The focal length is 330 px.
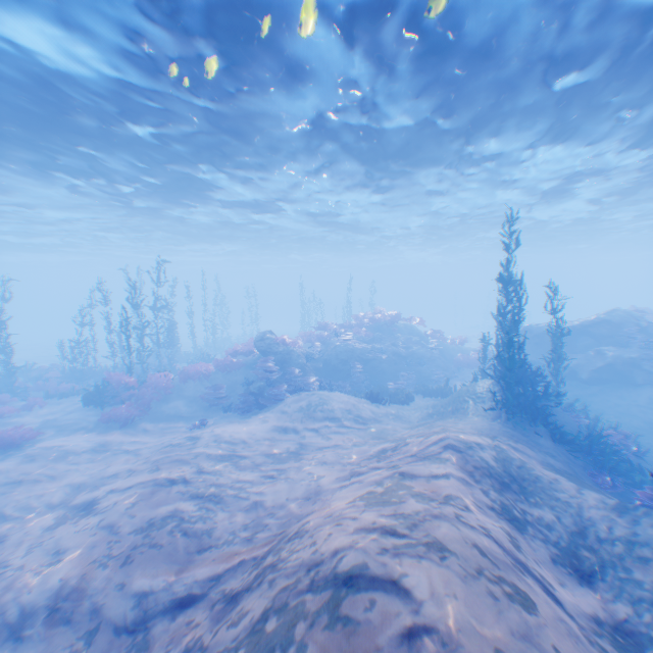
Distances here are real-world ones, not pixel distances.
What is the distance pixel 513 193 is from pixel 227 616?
26.6 meters

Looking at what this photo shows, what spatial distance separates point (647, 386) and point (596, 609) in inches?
680

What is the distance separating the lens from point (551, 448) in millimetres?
9539

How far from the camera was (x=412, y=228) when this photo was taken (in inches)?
1328

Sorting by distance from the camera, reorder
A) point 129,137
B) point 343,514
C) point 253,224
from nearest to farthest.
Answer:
point 343,514
point 129,137
point 253,224

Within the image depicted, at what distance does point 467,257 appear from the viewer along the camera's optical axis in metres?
61.9

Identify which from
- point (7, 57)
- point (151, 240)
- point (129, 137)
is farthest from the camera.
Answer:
point (151, 240)

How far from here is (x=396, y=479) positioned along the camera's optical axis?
579cm

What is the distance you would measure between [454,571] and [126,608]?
501cm

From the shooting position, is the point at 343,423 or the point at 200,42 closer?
the point at 200,42

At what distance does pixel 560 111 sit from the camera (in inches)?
490

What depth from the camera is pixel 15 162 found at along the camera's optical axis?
1633cm

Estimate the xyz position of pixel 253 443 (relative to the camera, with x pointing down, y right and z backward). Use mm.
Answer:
(3997, -2496, -11172)

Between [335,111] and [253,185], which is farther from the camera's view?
[253,185]

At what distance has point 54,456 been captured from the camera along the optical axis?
1181 cm

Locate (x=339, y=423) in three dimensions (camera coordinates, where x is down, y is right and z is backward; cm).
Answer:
(375, 49, -1258)

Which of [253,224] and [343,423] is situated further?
[253,224]

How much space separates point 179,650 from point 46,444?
13.1 metres

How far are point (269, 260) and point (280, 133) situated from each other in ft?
162

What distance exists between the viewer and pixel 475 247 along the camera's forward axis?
159 feet

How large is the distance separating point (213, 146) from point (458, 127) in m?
10.7

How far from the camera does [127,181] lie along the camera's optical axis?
19094 mm

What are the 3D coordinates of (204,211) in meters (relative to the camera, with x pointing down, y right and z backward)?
(-9.19, -9.76, -26.14)
